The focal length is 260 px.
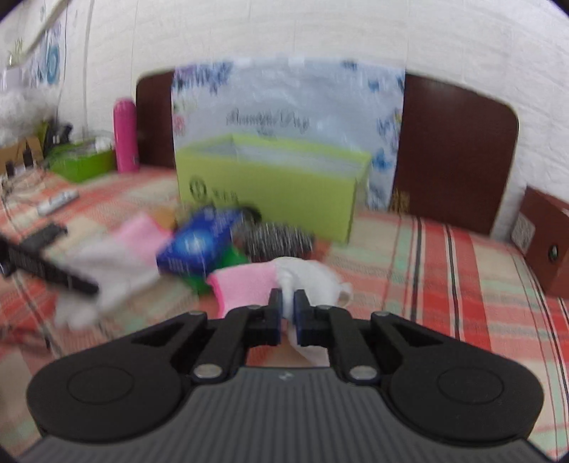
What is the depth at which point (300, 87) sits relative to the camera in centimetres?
41.4

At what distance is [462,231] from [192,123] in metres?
0.58

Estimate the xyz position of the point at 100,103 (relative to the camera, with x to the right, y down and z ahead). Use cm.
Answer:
(-63.4, -43.6, 66.6)

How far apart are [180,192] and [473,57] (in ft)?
1.81

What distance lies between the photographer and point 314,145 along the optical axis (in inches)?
17.49

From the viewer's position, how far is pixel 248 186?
348 millimetres

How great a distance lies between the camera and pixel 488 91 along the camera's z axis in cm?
29.9

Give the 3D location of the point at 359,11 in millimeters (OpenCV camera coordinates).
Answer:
(130, -380, 330)

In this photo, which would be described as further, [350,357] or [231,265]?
[231,265]

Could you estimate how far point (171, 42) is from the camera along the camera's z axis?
48.4 centimetres

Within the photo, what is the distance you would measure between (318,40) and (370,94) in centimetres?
14.3

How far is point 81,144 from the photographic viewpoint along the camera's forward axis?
654 mm

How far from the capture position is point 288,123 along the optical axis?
17.74 inches

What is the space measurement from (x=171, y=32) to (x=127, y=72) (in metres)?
0.21

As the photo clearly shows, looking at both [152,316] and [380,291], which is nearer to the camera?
[152,316]

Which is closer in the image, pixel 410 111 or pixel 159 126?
pixel 410 111

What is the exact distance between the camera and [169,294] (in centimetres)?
24.1

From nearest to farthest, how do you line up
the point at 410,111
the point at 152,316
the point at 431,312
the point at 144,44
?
the point at 152,316 → the point at 431,312 → the point at 410,111 → the point at 144,44

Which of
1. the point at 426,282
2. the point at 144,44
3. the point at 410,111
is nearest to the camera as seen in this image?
the point at 426,282

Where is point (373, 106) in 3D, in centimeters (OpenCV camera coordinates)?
(14.5, -20.2, 38.1)

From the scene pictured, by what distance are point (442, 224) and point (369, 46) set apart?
0.34 m

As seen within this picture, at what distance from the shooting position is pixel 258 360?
0.613 ft

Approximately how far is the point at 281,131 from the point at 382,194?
8.40 inches
